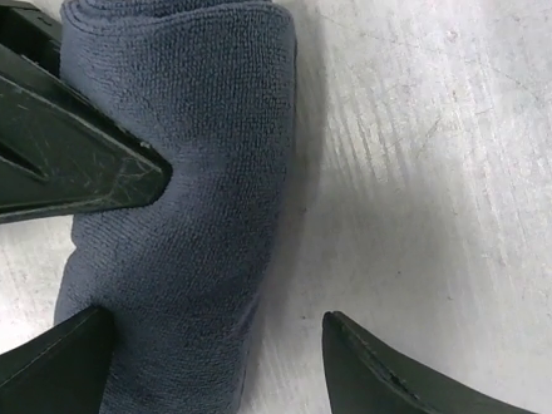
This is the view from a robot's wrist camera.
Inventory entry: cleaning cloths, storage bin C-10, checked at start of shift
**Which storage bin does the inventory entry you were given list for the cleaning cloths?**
Bin C-10

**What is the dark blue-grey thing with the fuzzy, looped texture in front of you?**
It looks like a rolled or folded towel or cloth.

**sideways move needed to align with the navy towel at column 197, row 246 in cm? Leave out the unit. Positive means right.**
-0.4

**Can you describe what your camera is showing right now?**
A dark blue-grey terry cloth bundle lies on a pale, scuffed surface, with dark gripper parts reaching in from the left and bottom of the view.

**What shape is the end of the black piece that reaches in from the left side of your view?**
It narrows to a blunt tip with rounded corners.

